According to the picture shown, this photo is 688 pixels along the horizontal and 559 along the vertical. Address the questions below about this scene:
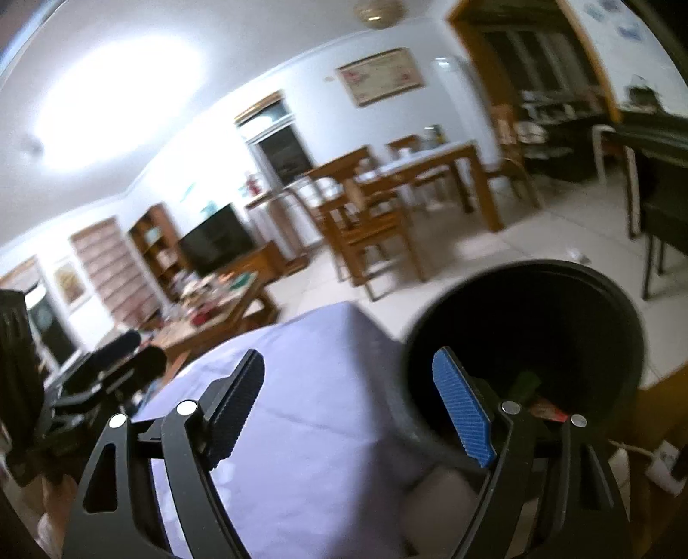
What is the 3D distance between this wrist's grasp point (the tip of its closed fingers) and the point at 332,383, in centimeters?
17.0

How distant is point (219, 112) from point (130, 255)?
2586 millimetres

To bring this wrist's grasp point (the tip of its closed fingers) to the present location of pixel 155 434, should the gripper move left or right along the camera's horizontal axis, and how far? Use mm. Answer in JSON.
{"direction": "left", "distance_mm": 62}

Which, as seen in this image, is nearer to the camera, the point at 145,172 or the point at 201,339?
the point at 201,339

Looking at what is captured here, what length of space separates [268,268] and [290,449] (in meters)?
3.216

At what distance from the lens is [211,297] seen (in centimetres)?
205.4

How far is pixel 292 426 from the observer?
251mm

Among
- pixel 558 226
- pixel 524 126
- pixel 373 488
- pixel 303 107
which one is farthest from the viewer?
pixel 303 107

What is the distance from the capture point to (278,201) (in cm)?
320.2

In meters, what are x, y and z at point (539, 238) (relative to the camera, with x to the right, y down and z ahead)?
(1.380, -0.358, 1.509)

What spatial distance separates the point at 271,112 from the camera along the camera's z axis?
2.909 m

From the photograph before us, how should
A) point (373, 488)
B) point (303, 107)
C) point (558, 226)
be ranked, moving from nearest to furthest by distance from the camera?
point (373, 488)
point (558, 226)
point (303, 107)

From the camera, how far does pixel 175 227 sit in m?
3.487

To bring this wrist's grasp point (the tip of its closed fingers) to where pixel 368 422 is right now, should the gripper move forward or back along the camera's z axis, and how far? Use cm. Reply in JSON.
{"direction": "forward", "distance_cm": 9.1}

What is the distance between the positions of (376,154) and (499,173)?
1.719 metres

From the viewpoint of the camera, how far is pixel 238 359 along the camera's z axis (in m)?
0.439

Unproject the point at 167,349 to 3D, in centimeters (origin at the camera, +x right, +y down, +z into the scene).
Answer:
(-146.3, 50.1, 178.9)

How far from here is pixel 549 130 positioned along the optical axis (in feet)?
5.682

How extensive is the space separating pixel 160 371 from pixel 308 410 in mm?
178

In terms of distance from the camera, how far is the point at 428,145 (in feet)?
6.805

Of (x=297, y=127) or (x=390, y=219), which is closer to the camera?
(x=390, y=219)

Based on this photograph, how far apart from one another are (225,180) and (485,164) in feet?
10.729

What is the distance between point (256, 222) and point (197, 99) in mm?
1975

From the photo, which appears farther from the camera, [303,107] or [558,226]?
[303,107]

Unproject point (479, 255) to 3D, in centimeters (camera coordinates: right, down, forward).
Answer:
(95.1, -23.6, 172.4)

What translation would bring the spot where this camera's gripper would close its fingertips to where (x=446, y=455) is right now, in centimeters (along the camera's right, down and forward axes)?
(7.3, 8.7, 3.0)

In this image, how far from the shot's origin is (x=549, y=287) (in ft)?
0.840
